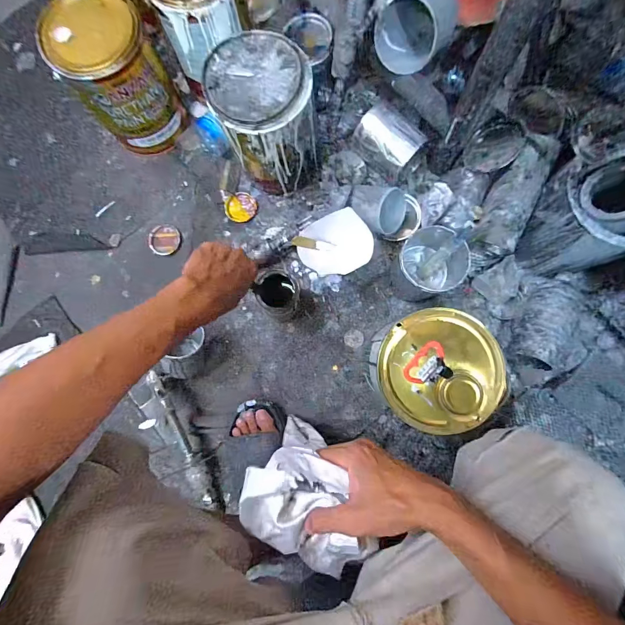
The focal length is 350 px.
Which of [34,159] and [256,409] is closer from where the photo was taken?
[256,409]

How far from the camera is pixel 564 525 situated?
1.092 ft

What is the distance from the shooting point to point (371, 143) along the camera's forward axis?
2.084 ft

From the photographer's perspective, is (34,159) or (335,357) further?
(34,159)

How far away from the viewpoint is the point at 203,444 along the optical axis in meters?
0.647

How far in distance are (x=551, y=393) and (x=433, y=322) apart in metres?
0.335

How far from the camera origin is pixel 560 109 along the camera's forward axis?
0.516m

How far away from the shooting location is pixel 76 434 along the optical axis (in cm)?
26.9

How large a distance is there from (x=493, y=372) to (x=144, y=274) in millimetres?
655

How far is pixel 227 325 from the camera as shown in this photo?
0.685 meters

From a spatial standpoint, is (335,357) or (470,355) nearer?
(470,355)

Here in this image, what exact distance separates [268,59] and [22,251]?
0.631m

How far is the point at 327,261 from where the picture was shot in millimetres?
602

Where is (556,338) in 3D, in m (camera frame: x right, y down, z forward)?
(0.381, 0.040, 0.546)

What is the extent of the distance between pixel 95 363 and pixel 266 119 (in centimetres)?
42.1

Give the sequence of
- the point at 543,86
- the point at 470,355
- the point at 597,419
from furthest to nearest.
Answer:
the point at 597,419
the point at 543,86
the point at 470,355

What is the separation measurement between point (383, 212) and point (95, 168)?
0.610 m

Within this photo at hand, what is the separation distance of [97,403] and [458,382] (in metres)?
0.403

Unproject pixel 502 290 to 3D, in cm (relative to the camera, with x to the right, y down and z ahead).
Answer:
(35.1, -4.1, 64.5)

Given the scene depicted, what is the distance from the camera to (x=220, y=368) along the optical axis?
26.66 inches

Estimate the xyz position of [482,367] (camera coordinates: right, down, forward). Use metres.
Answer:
(0.225, 0.072, 0.461)

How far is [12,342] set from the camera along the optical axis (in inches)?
27.36

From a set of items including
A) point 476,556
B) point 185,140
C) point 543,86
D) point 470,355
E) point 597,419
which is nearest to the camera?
point 476,556
